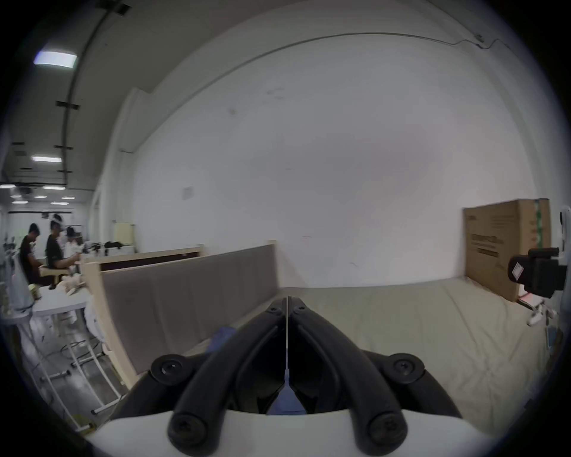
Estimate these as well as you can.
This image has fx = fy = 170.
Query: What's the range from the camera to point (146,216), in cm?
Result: around 229.9cm
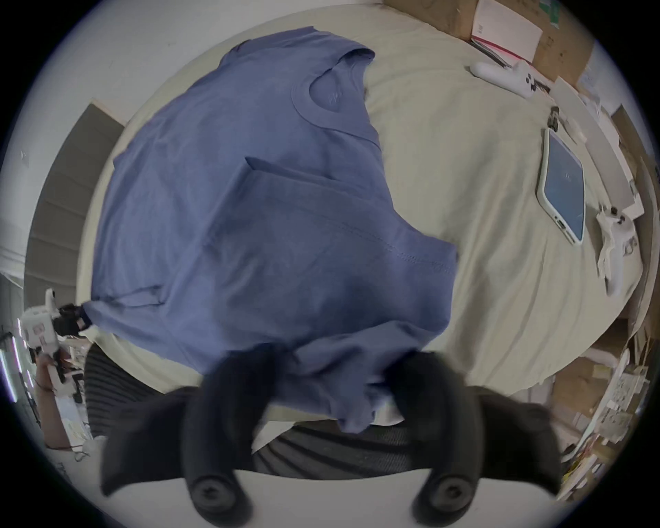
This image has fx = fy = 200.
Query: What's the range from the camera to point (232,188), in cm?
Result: around 13.0cm
